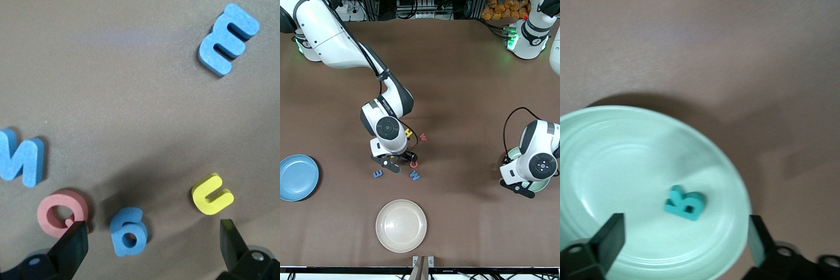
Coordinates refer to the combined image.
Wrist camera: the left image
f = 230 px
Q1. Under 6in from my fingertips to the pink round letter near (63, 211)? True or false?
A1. True.

